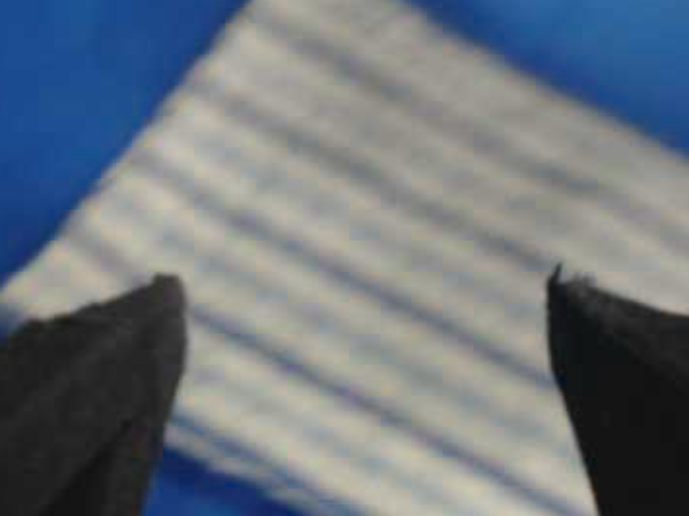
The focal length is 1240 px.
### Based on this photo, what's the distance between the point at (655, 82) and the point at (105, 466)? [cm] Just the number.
25.2

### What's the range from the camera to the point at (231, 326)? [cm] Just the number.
28.6

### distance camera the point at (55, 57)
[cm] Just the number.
31.5

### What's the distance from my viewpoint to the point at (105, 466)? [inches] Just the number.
5.3

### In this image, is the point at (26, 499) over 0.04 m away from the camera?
Yes.

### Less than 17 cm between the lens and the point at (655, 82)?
No.

